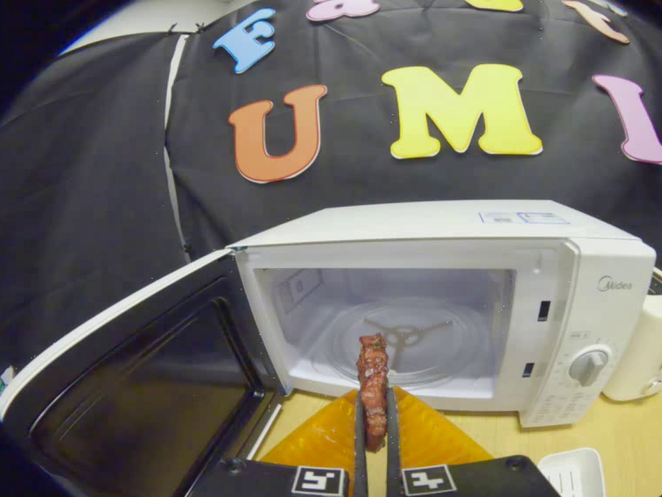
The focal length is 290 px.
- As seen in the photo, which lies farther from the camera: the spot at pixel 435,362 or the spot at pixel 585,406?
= spot at pixel 435,362
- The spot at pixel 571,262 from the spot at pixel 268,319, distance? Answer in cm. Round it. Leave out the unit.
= 34
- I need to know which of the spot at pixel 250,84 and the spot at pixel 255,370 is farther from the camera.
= spot at pixel 250,84
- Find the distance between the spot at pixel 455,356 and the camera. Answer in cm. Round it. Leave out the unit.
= 33
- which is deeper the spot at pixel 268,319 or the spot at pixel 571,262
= spot at pixel 268,319
